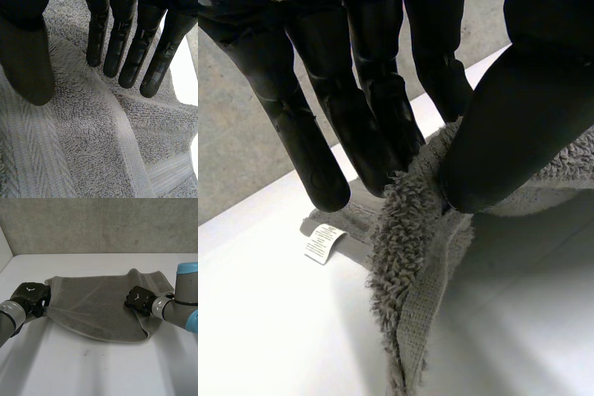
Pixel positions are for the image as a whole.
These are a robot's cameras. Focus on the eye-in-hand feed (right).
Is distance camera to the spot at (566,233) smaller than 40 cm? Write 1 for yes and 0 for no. 1
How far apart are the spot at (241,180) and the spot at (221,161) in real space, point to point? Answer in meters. 0.048 m
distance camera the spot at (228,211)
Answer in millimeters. 652 mm
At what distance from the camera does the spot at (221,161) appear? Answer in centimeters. 62.9 cm
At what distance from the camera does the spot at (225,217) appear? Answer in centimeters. 62.2 cm
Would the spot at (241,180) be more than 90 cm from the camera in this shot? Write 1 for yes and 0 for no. 0
